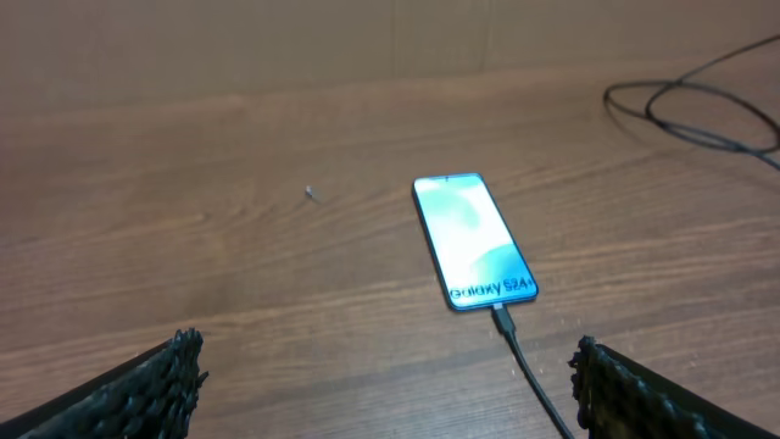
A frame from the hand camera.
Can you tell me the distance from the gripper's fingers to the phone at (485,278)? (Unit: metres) around 0.242 m
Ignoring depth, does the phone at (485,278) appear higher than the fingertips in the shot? yes
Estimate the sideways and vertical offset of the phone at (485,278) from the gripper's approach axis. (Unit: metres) 0.078 m right, 0.113 m down
